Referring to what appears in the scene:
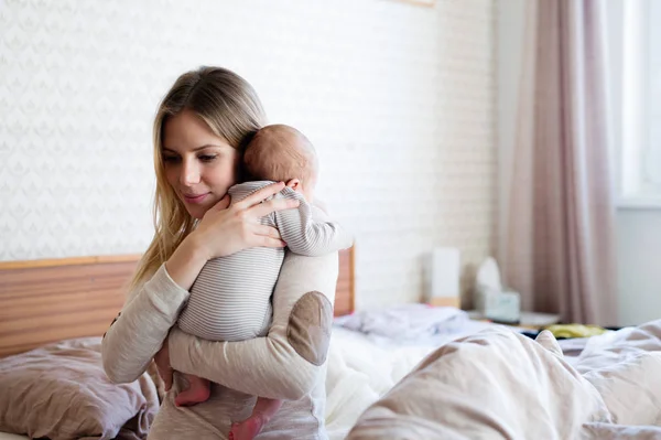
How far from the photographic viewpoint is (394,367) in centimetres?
235

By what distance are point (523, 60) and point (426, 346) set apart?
1.77m

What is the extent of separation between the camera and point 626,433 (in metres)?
1.14

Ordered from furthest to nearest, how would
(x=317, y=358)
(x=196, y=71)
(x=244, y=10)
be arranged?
1. (x=244, y=10)
2. (x=196, y=71)
3. (x=317, y=358)

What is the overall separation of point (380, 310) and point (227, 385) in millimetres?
2016

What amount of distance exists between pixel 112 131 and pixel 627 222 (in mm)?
2300

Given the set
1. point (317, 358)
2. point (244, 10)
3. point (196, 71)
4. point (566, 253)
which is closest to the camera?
point (317, 358)

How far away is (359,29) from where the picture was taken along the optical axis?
3488 mm

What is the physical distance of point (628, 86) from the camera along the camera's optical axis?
364cm

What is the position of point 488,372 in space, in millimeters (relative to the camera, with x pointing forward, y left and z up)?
(1086, -219, -210)

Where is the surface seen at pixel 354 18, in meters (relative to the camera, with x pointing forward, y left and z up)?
(3.46, -0.10, 0.89)

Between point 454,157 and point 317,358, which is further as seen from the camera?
point 454,157

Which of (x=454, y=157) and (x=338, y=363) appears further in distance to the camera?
(x=454, y=157)

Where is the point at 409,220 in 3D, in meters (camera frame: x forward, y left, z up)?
(3.73, -0.37, 0.00)

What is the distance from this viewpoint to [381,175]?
360cm

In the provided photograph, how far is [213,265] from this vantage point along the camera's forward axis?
1320mm

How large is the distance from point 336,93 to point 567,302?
1.49m

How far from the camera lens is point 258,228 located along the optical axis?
1.33 m

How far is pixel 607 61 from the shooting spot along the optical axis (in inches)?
141

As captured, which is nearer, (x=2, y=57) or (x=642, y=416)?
(x=642, y=416)

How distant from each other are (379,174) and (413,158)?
0.24 meters

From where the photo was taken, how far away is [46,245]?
2619mm

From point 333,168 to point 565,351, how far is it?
1.47m
